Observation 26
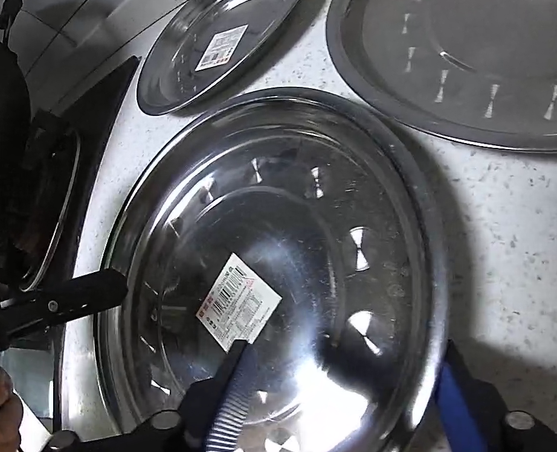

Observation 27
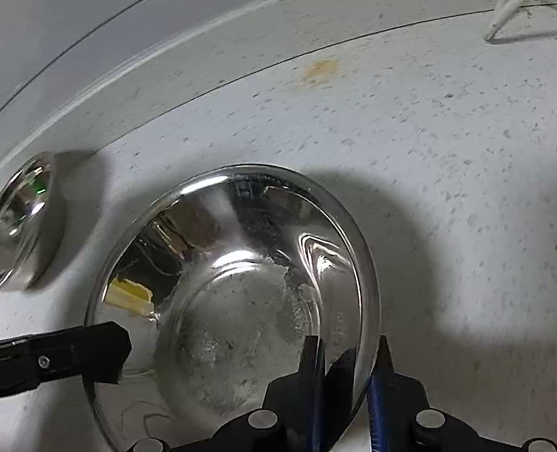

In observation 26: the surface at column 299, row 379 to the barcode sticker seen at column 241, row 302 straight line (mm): 48
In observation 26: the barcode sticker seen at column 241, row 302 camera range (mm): 177
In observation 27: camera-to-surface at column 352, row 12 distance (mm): 258
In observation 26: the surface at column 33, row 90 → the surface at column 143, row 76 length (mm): 375
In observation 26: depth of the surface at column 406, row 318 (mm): 126
